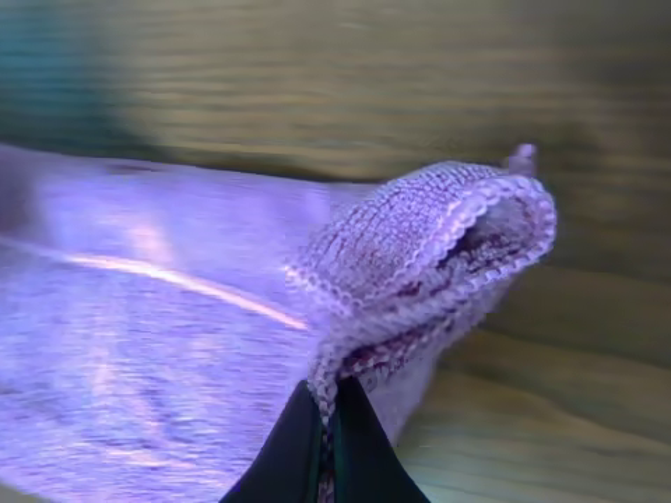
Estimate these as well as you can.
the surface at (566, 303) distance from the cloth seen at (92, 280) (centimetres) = 16.7
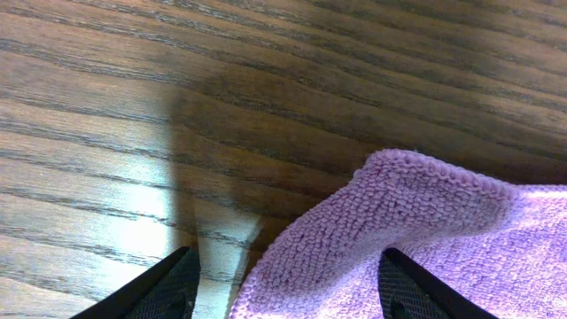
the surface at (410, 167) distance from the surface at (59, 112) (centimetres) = 10.4
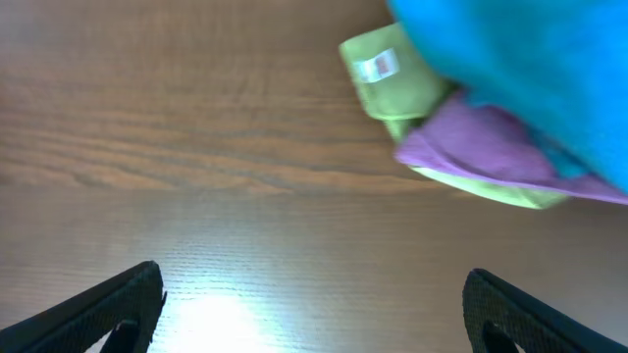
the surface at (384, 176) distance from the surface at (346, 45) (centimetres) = 12.2
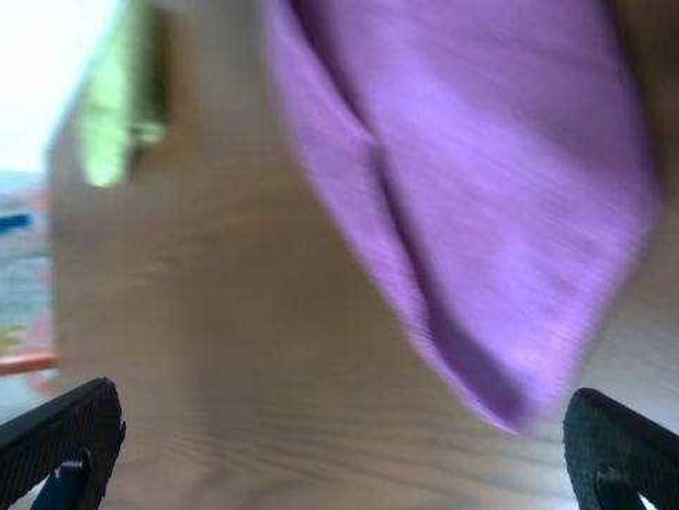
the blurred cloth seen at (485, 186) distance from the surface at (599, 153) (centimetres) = 4.6
